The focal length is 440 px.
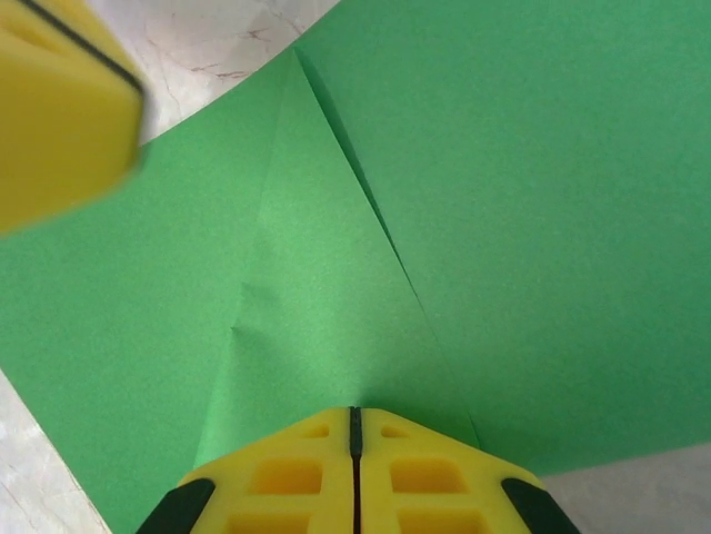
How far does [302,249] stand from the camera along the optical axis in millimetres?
98

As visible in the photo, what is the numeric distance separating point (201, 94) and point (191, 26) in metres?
0.016

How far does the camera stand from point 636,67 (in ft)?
0.220

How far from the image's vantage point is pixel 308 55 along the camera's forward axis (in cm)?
9.2

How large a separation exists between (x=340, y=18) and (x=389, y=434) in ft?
0.269

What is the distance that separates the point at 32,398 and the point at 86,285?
55 mm

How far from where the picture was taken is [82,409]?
0.140 m

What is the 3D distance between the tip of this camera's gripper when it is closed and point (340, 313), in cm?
2.6

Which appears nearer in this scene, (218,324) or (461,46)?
(461,46)

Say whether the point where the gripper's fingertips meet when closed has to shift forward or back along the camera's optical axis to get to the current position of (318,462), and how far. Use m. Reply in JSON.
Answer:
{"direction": "back", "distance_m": 0.023}

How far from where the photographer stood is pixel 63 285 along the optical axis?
138 mm

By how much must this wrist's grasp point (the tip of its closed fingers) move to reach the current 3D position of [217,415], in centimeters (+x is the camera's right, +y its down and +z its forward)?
(-3.7, 0.4, 2.2)

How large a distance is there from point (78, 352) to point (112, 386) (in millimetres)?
18

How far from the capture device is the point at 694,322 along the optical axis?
6.7cm

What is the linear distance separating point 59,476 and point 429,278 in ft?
0.498

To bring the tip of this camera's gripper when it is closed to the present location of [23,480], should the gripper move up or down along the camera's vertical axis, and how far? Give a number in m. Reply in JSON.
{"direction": "down", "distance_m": 0.044}

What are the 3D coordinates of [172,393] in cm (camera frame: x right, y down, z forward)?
(-4.9, 3.5, 12.1)

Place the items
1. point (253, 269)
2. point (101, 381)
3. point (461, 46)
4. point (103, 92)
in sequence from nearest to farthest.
point (103, 92) < point (461, 46) < point (253, 269) < point (101, 381)

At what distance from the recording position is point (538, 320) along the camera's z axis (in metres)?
0.077

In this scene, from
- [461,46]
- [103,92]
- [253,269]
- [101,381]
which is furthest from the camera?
[101,381]

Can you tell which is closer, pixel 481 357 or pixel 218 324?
pixel 481 357

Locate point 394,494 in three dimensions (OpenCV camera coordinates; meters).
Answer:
(0.006, 0.031, 0.060)

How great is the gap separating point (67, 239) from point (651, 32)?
153mm

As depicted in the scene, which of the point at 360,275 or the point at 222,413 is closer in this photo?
the point at 360,275

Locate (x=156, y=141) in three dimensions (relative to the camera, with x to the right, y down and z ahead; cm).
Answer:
(-5.1, -3.3, 11.4)

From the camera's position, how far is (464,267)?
0.270 feet

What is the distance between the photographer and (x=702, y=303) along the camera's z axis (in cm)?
6.7
